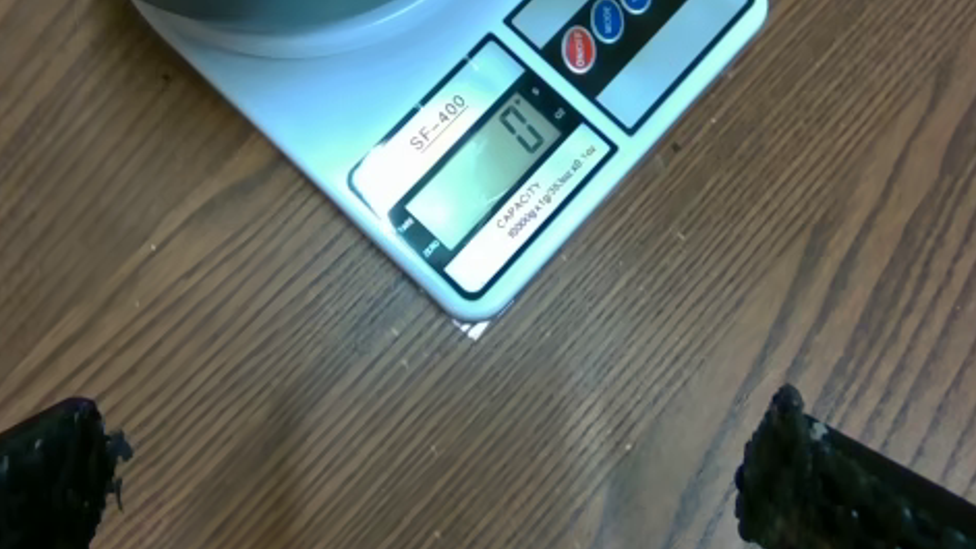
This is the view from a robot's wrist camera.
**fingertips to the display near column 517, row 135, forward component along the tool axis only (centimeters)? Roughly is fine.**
about 13 centimeters

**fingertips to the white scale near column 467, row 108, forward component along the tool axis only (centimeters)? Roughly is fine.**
about 13 centimeters

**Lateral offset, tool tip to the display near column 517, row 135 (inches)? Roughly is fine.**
right 1 inch

